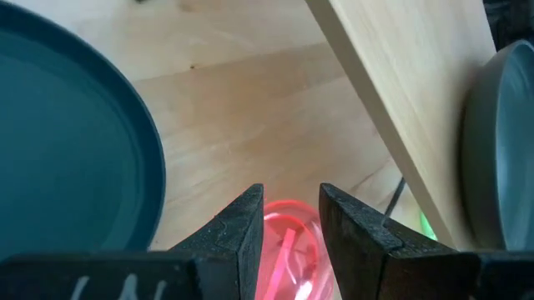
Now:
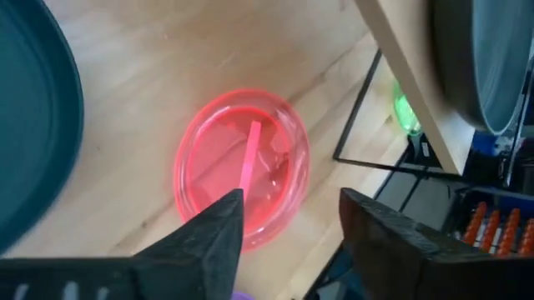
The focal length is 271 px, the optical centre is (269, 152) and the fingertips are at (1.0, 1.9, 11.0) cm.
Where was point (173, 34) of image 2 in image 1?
[237, 150]
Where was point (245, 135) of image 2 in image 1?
[280, 240]
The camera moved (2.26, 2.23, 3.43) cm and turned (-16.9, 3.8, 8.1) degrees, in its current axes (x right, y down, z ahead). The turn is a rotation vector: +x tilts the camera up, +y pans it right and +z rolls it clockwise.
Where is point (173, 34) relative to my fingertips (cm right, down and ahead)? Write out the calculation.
Same point in image 1: (237, 150)
Lens distortion: small
With the camera's turn undone = (237, 150) rotated by (16.9, -3.8, -8.1) degrees = (211, 74)
Shift in y = 74 - 34 = 40 px
Pixels from centre = 74 - 152 = -78 px
Depth = (focal length * move down - pixels from centre * move ahead) / shift = (271 * 2.23 - (-78) * 3.43) / 40 = (604.33 - (-267.54)) / 40 = 871.87 / 40 = 21.8 cm
Right of the camera = (x - centre x) * depth / focal length = (173 - 269) * 21.8 / 271 = -7.7 cm
Down from the camera = (y - centre y) * depth / focal length = (34 - 152) * 21.8 / 271 = -9.5 cm
Offset = (right, down, depth) - fingertips = (-7.7, -9.5, 21.8) - (1.0, 1.9, 11.0) = (-8.7, -11.4, 10.8) cm
Between the fingers? no
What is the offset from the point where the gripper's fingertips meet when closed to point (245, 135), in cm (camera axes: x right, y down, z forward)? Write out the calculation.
Same point in image 1: (280, 240)
Lens distortion: small
With the camera's turn undone = (280, 240) rotated by (16.9, -3.8, -8.1) degrees = (268, 156)
Shift in x = 268 - 245 = 23 px
Pixels from centre = 268 - 269 = -1 px
Depth = (focal length * move right - pixels from centre * move ahead) / shift = (271 * 2.26 - (-1) * 3.43) / 23 = (612.46 - (-3.43)) / 23 = 615.89 / 23 = 26.8 cm
Right of the camera = (x - centre x) * depth / focal length = (245 - 269) * 26.8 / 271 = -2.4 cm
Down from the camera = (y - centre y) * depth / focal length = (135 - 152) * 26.8 / 271 = -1.7 cm
Offset = (right, down, depth) - fingertips = (-2.4, -1.7, 26.8) - (1.0, 1.9, 11.0) = (-3.4, -3.6, 15.8) cm
Between the fingers? no
